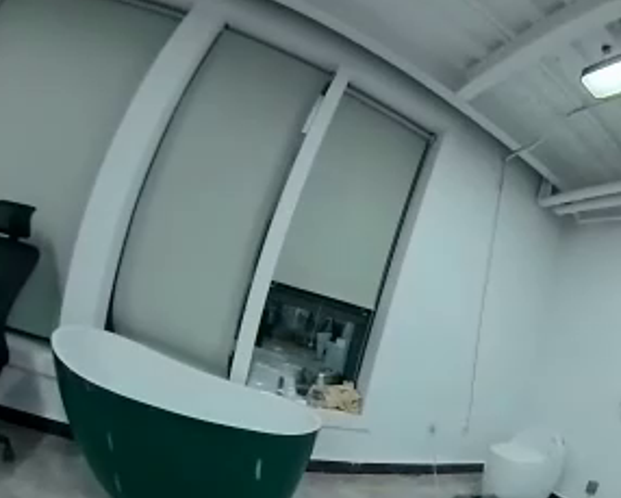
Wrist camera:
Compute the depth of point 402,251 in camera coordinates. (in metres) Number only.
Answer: 2.25
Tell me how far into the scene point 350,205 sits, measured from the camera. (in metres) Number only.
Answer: 2.34
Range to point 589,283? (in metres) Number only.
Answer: 1.99
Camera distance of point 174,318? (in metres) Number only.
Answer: 2.09
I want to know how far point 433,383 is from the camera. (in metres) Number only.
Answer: 2.12
